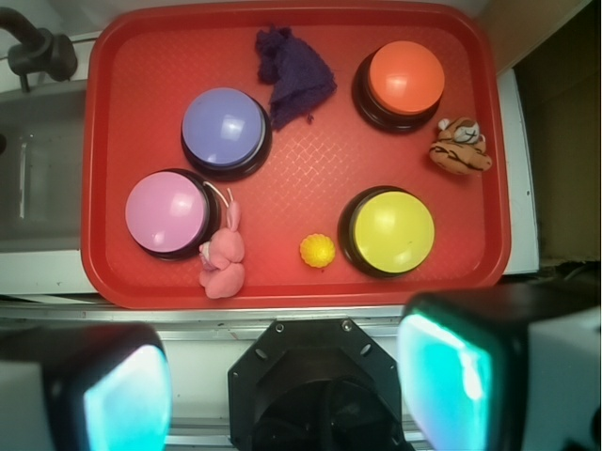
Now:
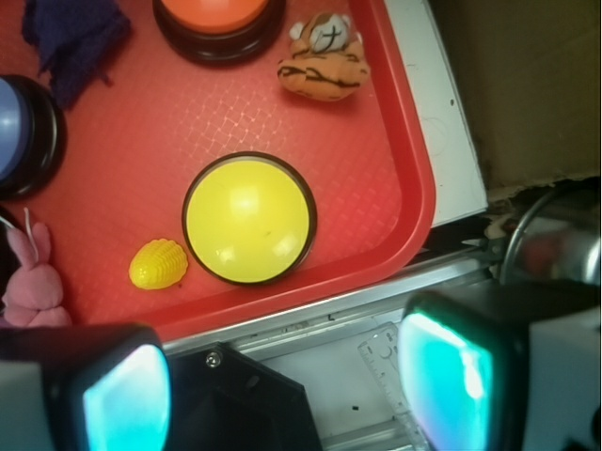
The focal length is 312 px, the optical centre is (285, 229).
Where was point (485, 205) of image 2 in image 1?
[537, 268]
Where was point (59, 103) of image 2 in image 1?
[272, 125]
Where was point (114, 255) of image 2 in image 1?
[282, 237]
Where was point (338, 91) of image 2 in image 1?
[465, 169]
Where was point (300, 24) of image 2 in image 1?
[447, 121]
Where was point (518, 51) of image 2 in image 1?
[580, 172]
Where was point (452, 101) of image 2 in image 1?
[528, 193]
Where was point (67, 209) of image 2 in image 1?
[257, 197]
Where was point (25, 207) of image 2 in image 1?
[228, 188]
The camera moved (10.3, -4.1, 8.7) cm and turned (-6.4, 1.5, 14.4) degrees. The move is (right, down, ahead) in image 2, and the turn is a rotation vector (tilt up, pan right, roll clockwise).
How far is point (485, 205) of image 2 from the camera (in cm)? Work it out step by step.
Same point in image 1: (537, 268)
Lens distortion: too large to triangulate
Depth ≈ 21.7 cm
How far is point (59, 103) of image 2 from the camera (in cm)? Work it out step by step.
Same point in image 1: (272, 125)
Lens distortion: too large to triangulate
Depth ≈ 19.3 cm
